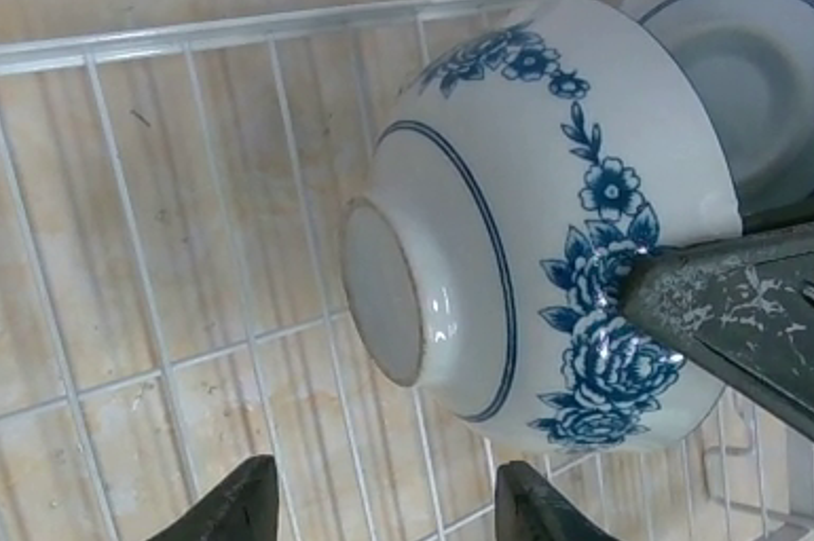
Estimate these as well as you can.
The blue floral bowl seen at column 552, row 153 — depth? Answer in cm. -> 16 centimetres
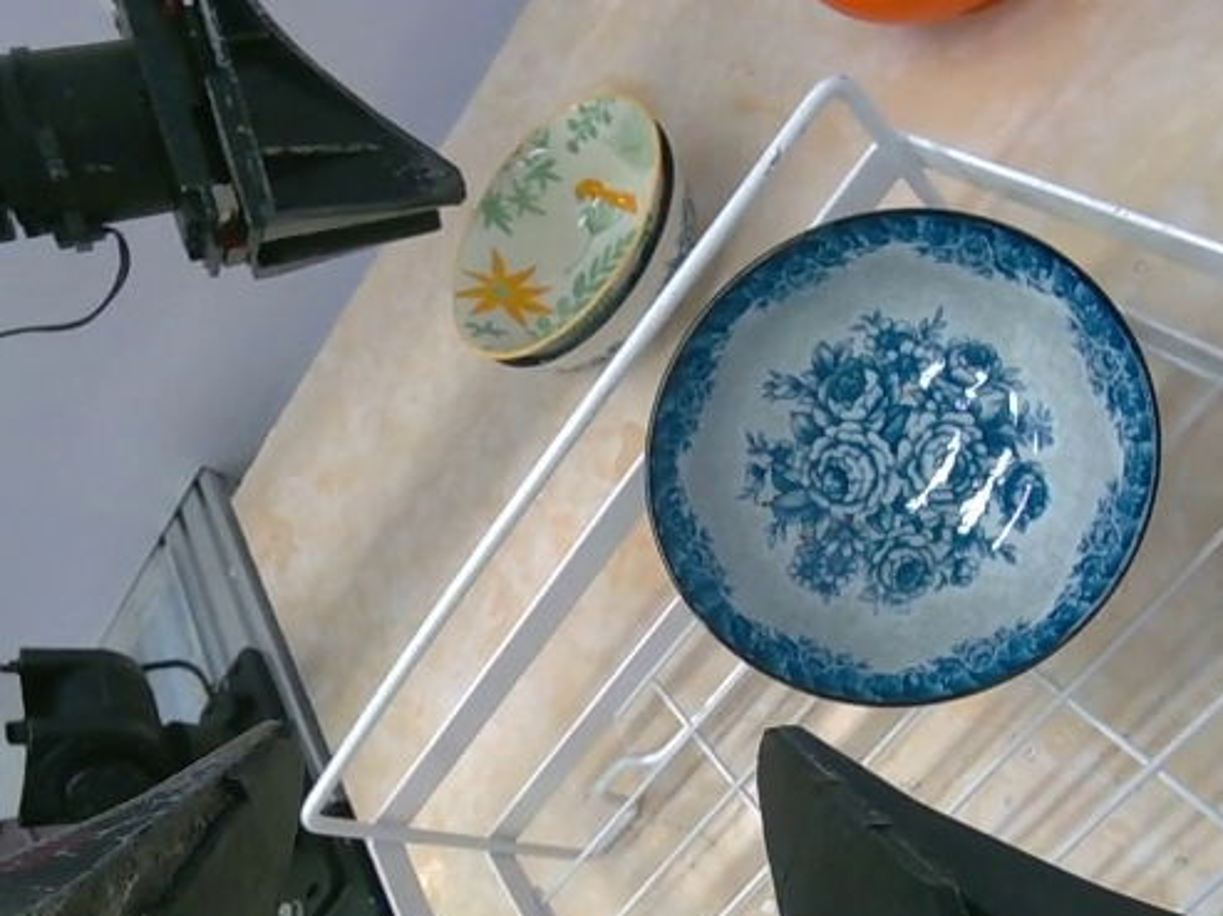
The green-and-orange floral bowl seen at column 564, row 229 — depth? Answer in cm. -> 46 centimetres
